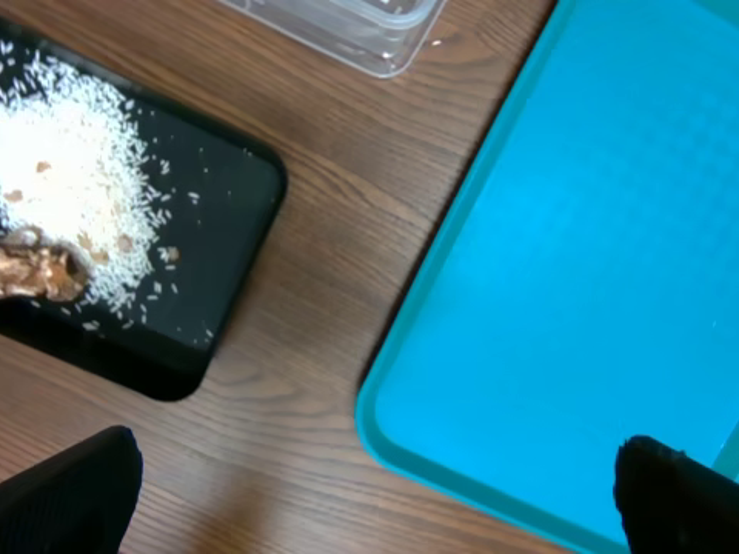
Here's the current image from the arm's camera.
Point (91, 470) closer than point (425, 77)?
yes
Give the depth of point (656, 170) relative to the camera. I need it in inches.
around 14.3 inches
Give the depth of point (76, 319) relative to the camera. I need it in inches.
around 14.4 inches
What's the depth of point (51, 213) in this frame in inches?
around 13.6 inches
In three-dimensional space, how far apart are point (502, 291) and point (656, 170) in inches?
around 5.7 inches
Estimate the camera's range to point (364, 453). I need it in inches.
around 15.4 inches
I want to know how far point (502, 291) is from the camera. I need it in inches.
around 14.7 inches
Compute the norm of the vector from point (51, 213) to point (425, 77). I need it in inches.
around 10.9 inches
